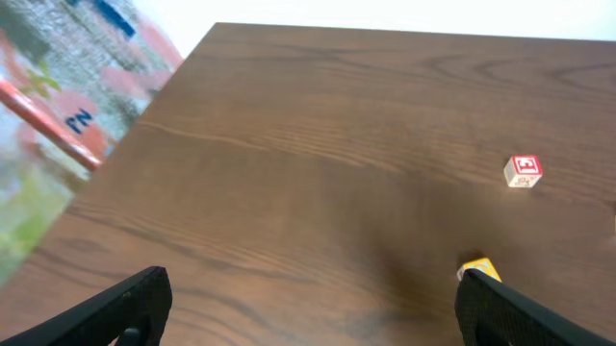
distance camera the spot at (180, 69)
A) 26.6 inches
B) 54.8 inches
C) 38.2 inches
A)
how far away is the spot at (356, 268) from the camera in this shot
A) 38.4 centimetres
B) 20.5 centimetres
A)
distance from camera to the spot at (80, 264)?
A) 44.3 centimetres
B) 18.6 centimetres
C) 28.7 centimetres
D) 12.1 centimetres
A)
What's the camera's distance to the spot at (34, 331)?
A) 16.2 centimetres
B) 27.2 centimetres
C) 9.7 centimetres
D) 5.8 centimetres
D)
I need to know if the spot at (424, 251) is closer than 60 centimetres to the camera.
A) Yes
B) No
A)
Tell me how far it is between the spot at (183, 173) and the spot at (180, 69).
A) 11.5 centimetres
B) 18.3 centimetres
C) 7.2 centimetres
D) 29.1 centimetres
D)
